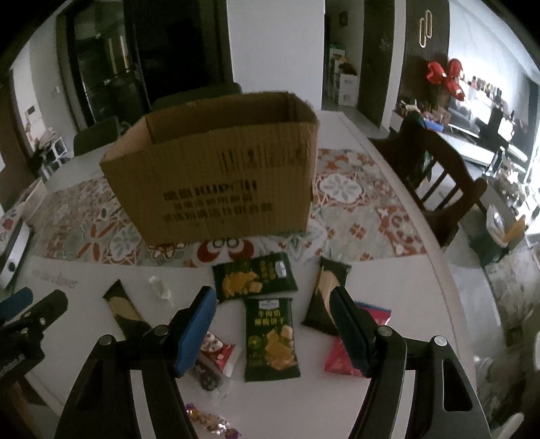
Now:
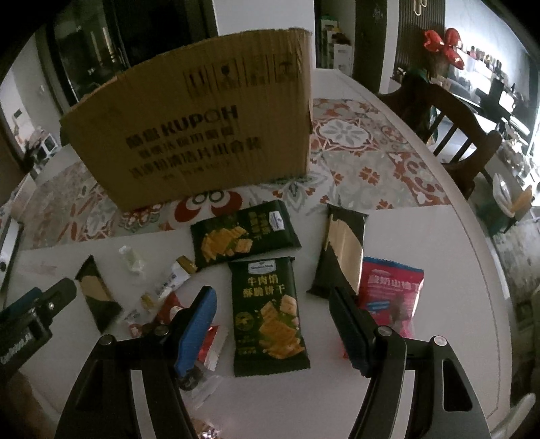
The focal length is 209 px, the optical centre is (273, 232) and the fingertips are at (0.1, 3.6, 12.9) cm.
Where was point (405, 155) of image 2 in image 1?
[391, 209]
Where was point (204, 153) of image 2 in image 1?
[227, 211]
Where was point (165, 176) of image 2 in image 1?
[192, 223]
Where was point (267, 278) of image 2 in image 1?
[272, 312]
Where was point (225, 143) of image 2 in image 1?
[244, 206]
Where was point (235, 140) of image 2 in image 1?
[253, 204]
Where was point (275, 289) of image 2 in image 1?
[278, 320]
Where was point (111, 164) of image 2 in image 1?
[146, 208]
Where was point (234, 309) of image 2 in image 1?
[247, 334]
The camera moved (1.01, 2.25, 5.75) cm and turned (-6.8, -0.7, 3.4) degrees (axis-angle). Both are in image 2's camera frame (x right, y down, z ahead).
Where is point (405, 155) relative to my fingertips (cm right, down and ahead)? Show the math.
Match in image 1: (391, 209)
Lens distortion: too large to triangulate
Depth ≈ 23.2 cm
Right of the camera ≈ 18.3 cm
Down from the camera ≈ -10.7 cm
Offset = (right, down, depth) - fingertips = (18.3, -10.7, 23.2) - (0.1, 3.6, 12.9) = (18.2, -14.3, 10.3) cm
Between the fingers? no
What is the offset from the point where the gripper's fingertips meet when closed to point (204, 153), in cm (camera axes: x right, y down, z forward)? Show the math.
Match in image 1: (227, 211)
Lens distortion: too large to triangulate
Depth ≈ 16.7 cm
Right of the camera ≈ -6.1 cm
Down from the camera ≈ -7.0 cm
Offset = (right, down, depth) - fingertips = (-6.1, -7.0, 16.7) - (0.1, 3.6, 12.9) = (-6.2, -10.6, 3.8) cm
Between the fingers? no
